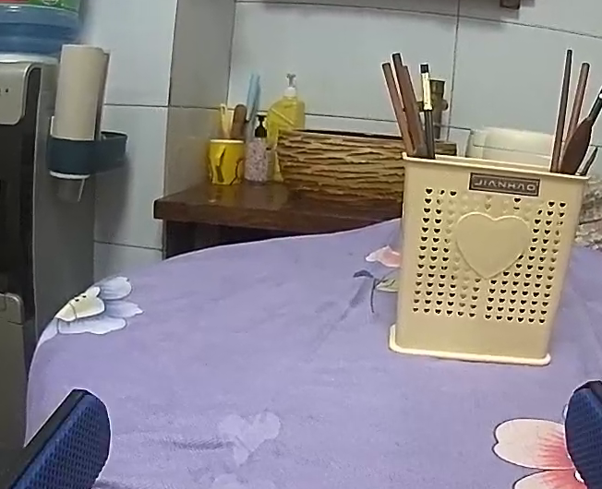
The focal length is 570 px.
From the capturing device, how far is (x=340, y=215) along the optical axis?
1036 mm

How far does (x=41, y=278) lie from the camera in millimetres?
980

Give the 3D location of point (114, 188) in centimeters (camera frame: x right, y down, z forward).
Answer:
(-39.7, -11.6, 115.8)

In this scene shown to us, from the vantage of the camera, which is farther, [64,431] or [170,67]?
[170,67]

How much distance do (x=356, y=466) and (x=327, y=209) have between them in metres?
0.794

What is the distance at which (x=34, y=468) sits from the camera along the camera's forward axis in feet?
0.263

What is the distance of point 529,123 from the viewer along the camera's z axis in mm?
1376

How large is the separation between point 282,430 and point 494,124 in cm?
126.0

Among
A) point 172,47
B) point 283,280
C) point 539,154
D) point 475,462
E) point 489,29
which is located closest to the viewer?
point 475,462

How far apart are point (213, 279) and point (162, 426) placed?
0.277 meters

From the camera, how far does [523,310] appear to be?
0.417 meters

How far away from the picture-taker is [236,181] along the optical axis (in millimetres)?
1349

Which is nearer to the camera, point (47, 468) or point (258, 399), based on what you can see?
point (47, 468)

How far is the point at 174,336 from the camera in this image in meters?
0.440

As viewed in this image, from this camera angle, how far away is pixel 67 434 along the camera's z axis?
0.302 ft

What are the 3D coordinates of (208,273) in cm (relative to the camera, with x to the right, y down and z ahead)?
(-9.9, 3.1, 60.1)

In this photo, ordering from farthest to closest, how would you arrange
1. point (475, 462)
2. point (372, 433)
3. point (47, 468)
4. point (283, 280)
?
1. point (283, 280)
2. point (372, 433)
3. point (475, 462)
4. point (47, 468)

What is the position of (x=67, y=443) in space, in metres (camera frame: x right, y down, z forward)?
(-0.042, 0.036, 0.092)

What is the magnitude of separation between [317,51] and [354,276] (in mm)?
962

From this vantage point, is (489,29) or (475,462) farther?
(489,29)

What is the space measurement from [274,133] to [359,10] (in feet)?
1.296

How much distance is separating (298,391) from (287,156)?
802 millimetres

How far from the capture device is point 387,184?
3.453 ft
